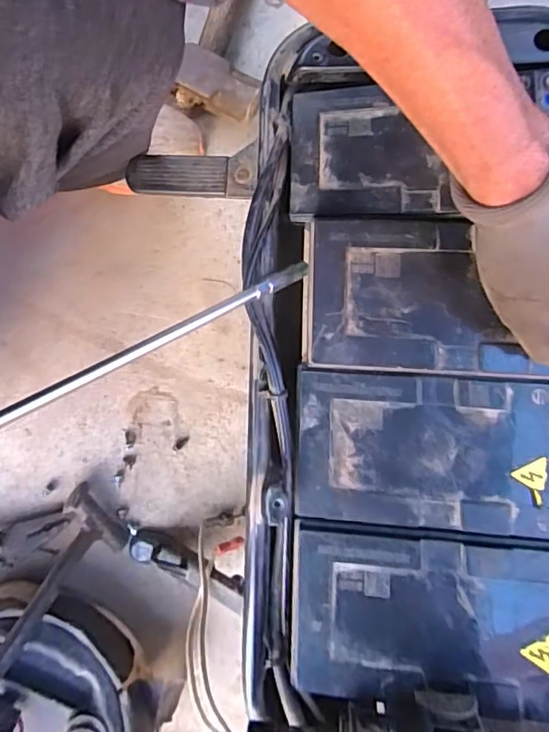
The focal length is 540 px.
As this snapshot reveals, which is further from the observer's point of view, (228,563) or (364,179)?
(228,563)

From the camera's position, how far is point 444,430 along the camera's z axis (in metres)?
0.381

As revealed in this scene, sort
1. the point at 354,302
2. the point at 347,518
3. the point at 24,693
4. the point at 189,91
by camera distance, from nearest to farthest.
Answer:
the point at 354,302, the point at 347,518, the point at 189,91, the point at 24,693

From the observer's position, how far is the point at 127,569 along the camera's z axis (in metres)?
0.606

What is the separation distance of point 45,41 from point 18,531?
54.6 cm

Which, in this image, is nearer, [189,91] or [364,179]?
[364,179]

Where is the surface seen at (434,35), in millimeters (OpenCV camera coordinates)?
(68, -139, 199)

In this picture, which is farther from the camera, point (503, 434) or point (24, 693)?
point (24, 693)

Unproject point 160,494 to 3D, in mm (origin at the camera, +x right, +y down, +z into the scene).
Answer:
(-120, 116, 606)

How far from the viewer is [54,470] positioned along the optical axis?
0.595 m

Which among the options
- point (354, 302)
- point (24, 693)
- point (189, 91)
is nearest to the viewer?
point (354, 302)

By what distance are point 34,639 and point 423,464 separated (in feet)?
1.299

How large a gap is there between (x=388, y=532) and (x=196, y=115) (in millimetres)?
440

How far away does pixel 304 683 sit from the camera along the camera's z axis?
1.313ft

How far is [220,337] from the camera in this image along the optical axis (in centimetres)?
58.8

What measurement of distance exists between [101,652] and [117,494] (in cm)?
12.7

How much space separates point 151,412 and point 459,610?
1.095ft

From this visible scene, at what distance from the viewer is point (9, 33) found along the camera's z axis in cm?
12.3

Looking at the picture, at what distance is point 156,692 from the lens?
580 millimetres

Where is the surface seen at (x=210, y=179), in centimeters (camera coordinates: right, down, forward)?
(-5.5, -16.2, 42.7)

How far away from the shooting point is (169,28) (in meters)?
0.174

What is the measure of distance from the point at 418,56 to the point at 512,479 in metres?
0.275

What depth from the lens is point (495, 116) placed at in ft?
0.733
